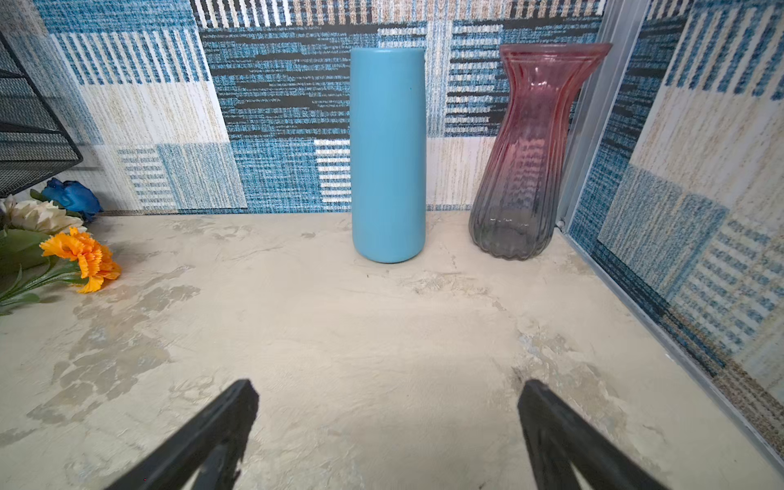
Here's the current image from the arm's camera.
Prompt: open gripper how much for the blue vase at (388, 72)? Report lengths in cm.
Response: around 8.2 centimetres

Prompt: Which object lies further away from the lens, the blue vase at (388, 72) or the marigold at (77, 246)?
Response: the marigold

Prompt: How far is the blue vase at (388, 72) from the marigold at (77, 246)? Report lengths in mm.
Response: around 383 millimetres

